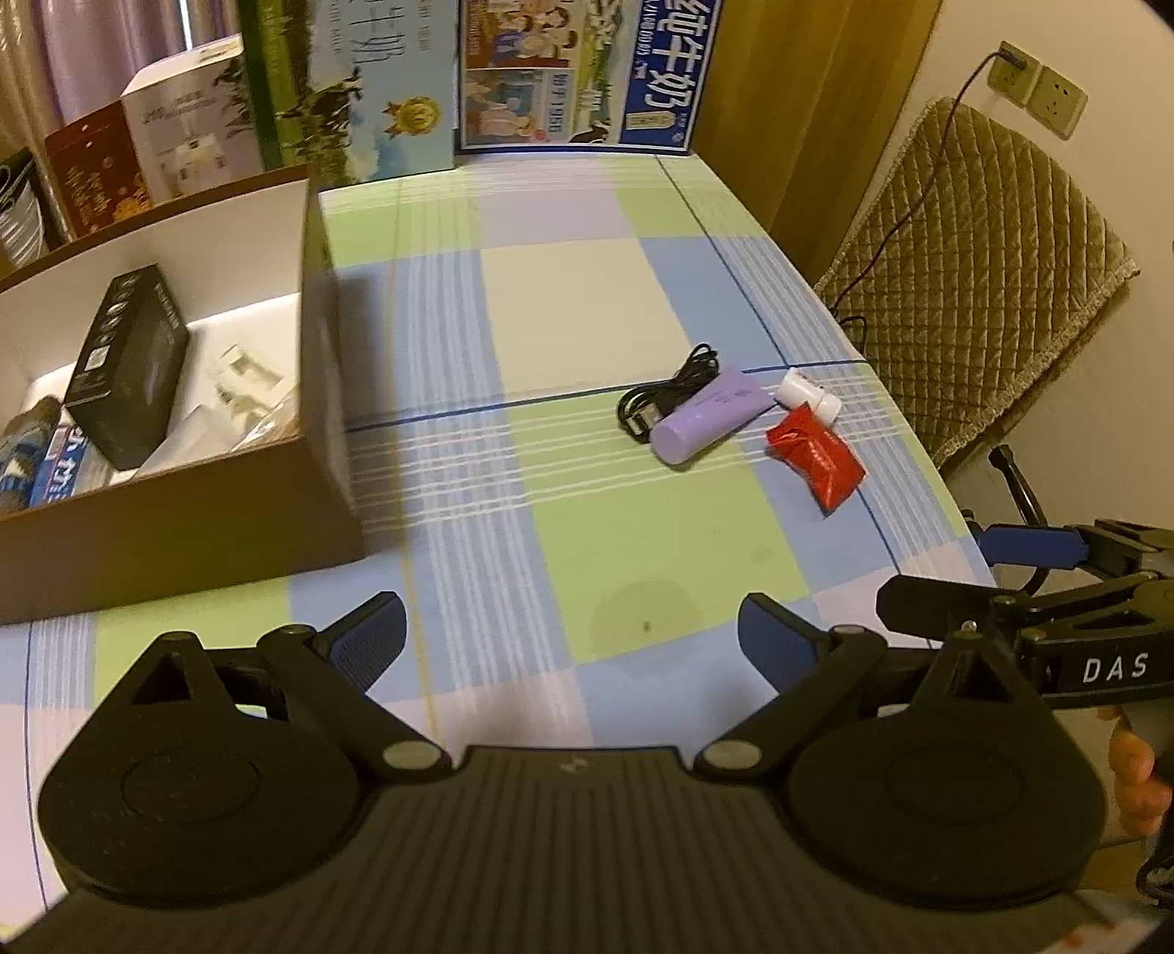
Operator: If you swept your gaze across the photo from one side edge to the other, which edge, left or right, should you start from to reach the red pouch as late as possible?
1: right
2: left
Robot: 2
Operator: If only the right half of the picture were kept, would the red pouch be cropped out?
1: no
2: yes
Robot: 1
